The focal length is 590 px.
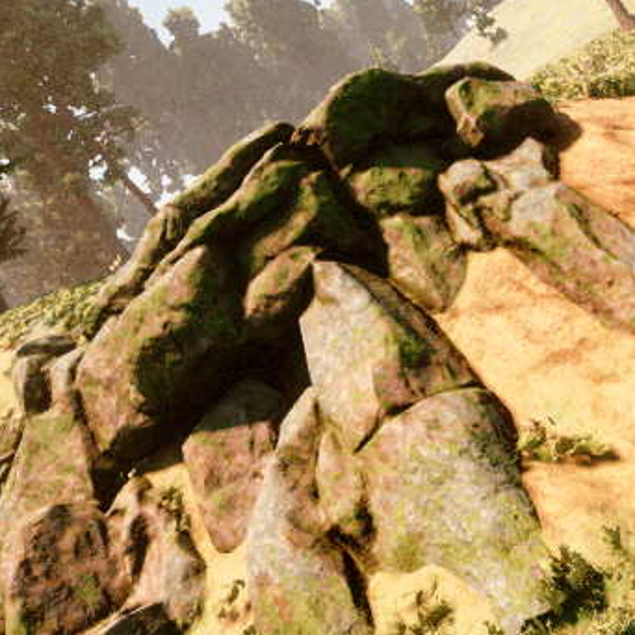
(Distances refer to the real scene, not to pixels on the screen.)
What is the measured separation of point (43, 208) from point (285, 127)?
59.4m

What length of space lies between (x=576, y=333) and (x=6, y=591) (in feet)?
27.7

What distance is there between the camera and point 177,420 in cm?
1095

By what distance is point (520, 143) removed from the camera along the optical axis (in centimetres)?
886

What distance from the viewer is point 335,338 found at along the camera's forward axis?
8.44m

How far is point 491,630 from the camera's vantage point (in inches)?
202

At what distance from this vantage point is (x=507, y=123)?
8.86m

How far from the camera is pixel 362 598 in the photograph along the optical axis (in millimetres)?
6530

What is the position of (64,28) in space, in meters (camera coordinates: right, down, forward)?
(-17.75, -20.64, 42.67)

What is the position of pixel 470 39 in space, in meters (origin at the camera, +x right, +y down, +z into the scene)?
(16.30, -29.70, 58.20)

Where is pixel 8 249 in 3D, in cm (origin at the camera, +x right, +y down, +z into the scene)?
(-1462, -359, 3131)

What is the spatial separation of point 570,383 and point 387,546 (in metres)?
2.74

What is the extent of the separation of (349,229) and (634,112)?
216 inches

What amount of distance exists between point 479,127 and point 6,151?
42754 mm

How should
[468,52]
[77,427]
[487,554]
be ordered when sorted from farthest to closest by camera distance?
[468,52]
[77,427]
[487,554]

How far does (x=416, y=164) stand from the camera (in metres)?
9.14

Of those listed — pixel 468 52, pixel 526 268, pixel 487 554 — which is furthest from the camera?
pixel 468 52

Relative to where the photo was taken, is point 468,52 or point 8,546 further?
point 468,52

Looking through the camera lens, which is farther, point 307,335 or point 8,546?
point 8,546

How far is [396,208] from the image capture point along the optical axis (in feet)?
29.7

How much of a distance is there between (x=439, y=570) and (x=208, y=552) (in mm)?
4632

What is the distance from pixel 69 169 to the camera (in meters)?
41.3

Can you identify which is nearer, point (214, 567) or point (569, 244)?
point (569, 244)
